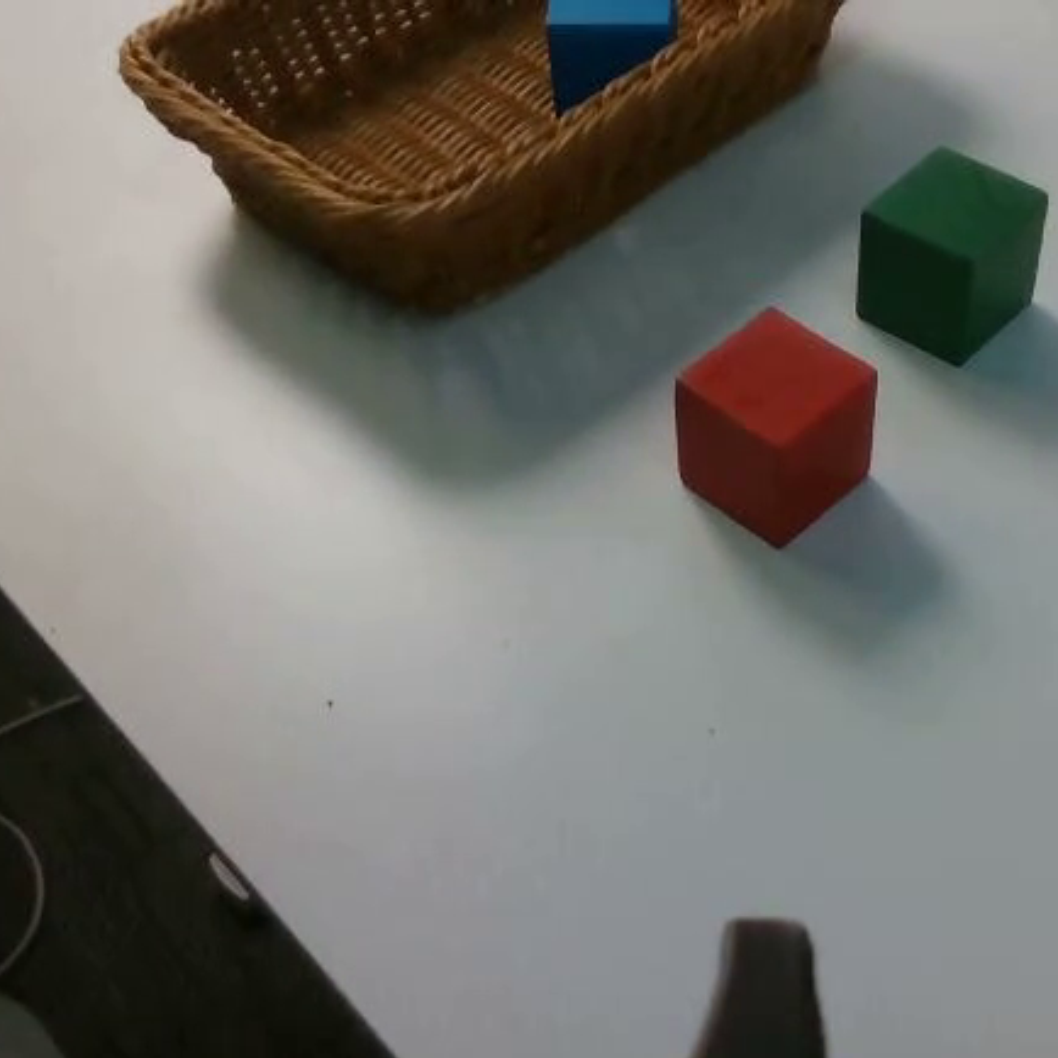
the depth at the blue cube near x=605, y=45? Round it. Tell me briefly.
Its depth is about 61cm.
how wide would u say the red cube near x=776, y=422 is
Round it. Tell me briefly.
I'd estimate 8cm.
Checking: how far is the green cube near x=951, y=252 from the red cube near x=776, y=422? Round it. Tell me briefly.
That's roughly 11cm.
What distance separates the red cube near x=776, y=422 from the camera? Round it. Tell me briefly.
Roughly 48cm from the viewpoint.
